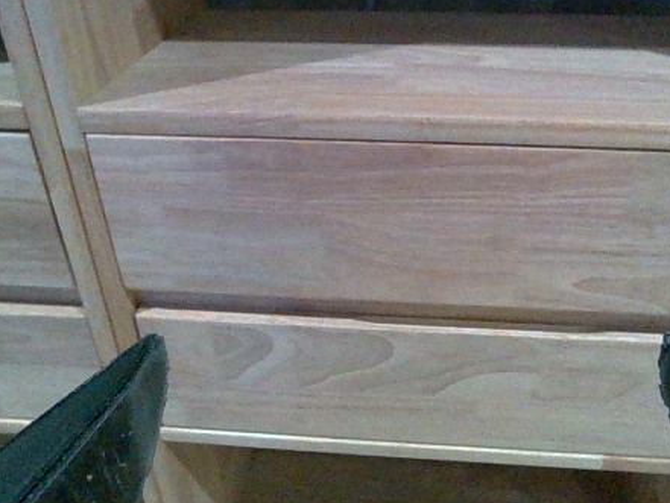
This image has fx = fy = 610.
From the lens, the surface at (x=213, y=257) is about 46 cm away.
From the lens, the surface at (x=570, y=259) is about 43 cm away.
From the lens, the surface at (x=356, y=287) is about 47 cm away.
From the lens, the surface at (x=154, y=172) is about 43 cm away.
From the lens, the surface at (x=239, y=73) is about 47 cm away.
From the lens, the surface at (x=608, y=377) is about 49 cm away.
